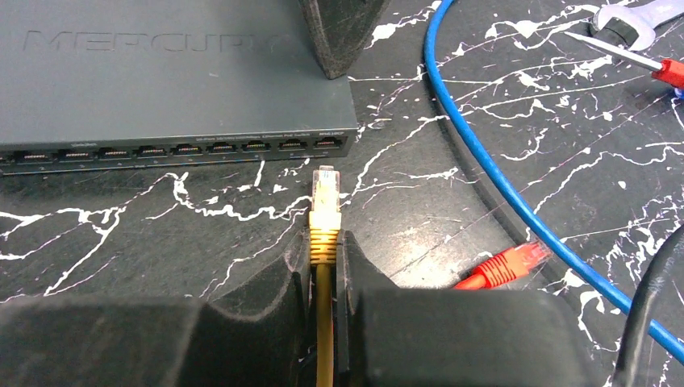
Measured across, the red plug at (511, 264) comes to 12mm.
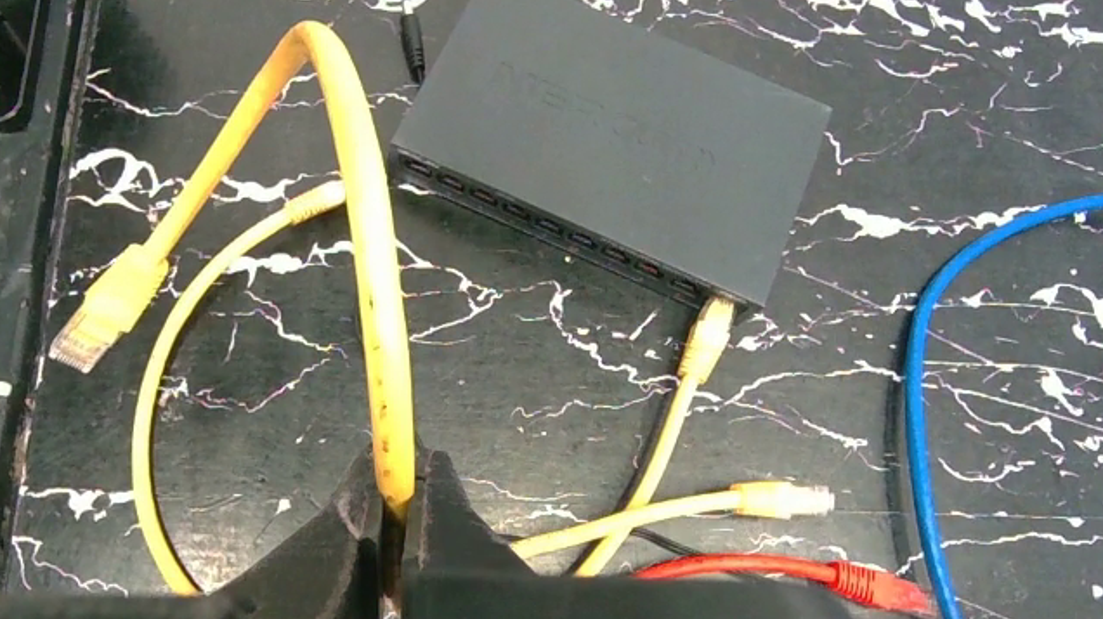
Measured across, the black adapter block at (587, 130) comes to 100mm.
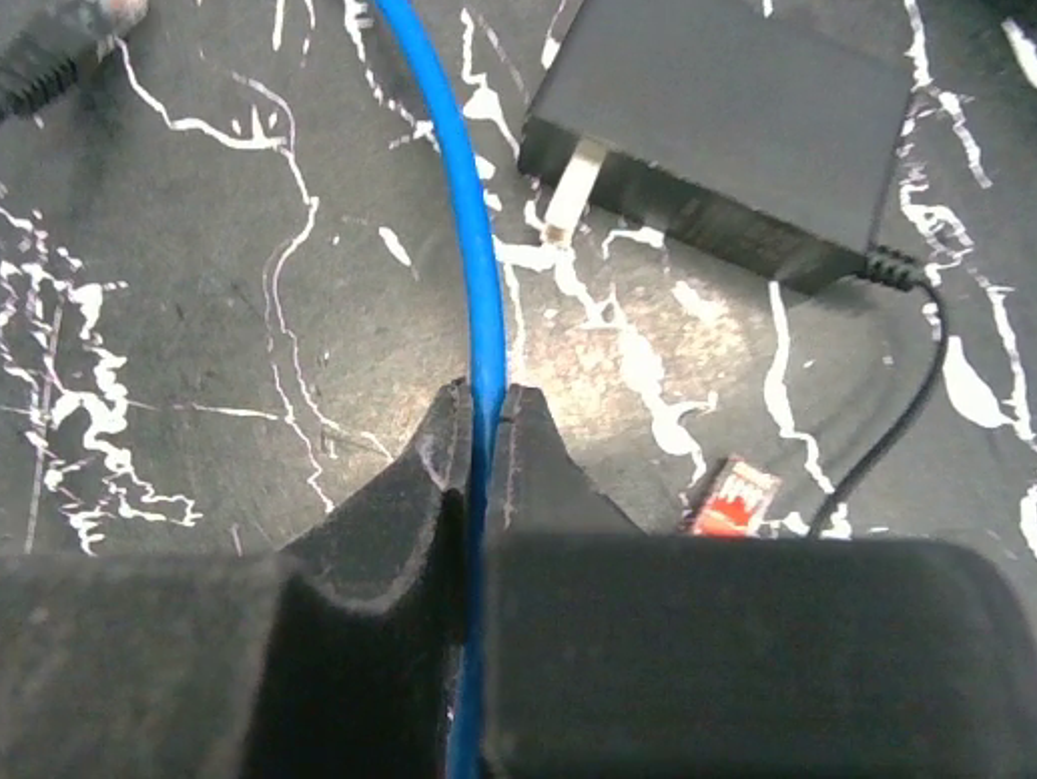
Measured across, the black power adapter at (715, 121) comes to 72mm.
